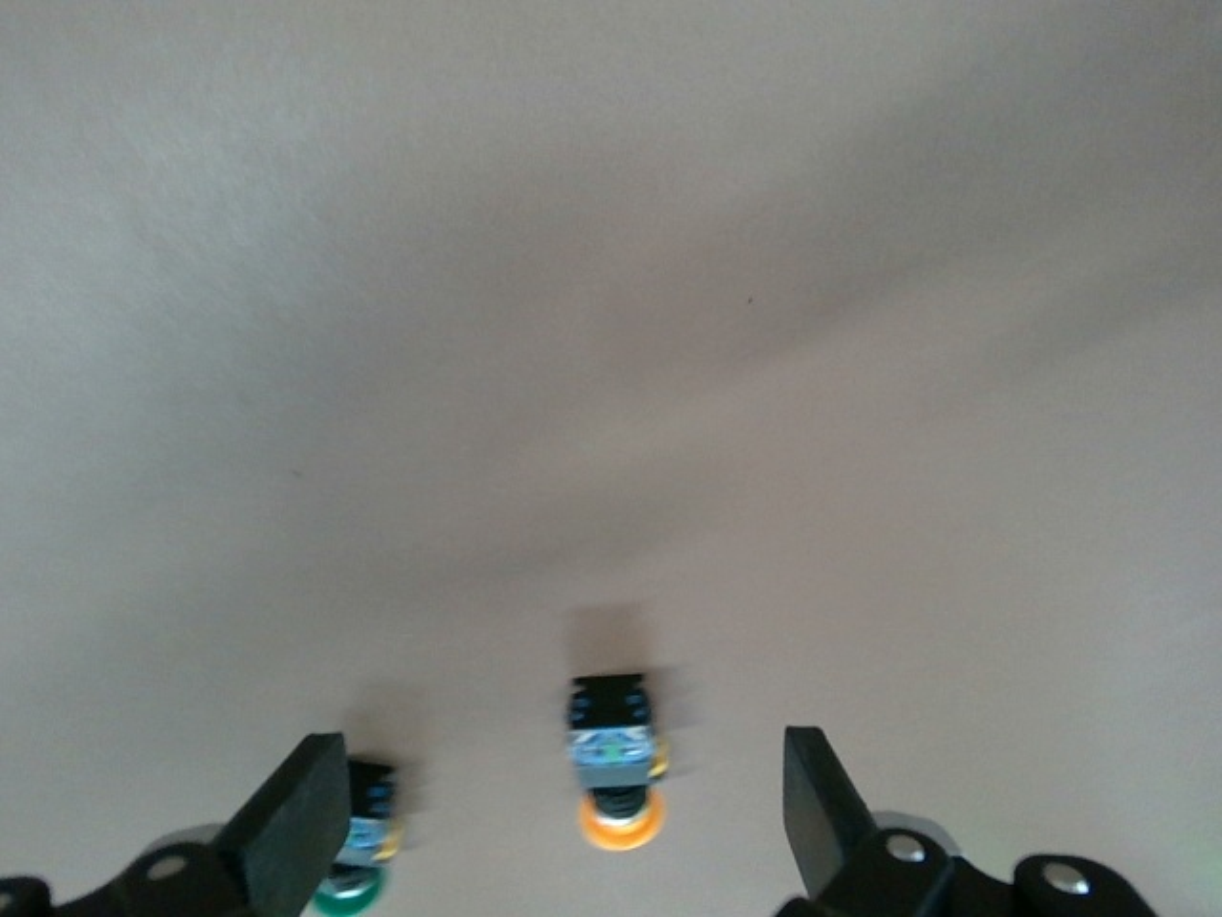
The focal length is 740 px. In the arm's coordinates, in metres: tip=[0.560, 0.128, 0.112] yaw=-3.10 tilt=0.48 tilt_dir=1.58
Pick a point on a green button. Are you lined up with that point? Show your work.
Green button: at (361, 860)
Spot straight below the gripper: (591, 459)
Gap right in the image ≈ -0.116 m
Gap up in the image ≈ -0.205 m
Image right, in the arm's axes = (cos(yaw), sin(yaw)) = (cos(-3.10), sin(-3.10)) = (-0.999, -0.042)
Image up, in the arm's axes = (-sin(yaw), cos(yaw)) = (0.042, -0.999)
Move = gap right × image right + gap up × image up = -0.116 × (-0.999, -0.042) + (-0.205) × (0.042, -0.999) = (0.107, 0.210) m
New position = tip + move = (0.560, 0.128) + (0.107, 0.210) = (0.667, 0.338) m
Distance to move = √(0.107² + 0.210²) = 0.236 m
Lined up (within 0.02 m)? 0.236 ≥ 0.02, so no
